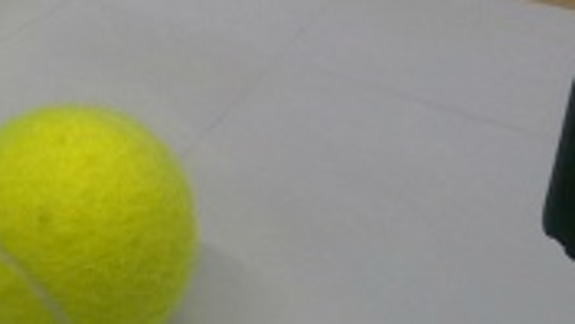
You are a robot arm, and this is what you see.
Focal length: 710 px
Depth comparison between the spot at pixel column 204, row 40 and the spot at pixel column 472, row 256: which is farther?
the spot at pixel column 204, row 40
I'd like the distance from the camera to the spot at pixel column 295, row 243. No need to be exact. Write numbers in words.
twenty-five centimetres
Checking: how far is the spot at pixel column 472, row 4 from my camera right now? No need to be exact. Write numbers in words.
forty-four centimetres
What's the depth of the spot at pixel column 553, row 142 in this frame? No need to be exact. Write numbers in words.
thirty-three centimetres
